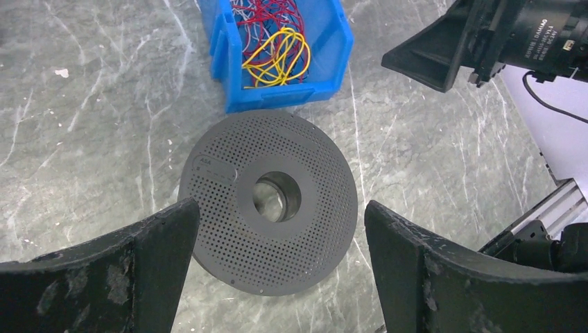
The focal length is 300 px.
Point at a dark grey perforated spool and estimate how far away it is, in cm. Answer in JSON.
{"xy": [272, 258], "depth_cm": 30.1}
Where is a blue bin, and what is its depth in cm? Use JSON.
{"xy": [327, 30], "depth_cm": 38.5}
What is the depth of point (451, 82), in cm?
27.2
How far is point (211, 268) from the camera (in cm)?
27.6
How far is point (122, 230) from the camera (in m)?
0.101
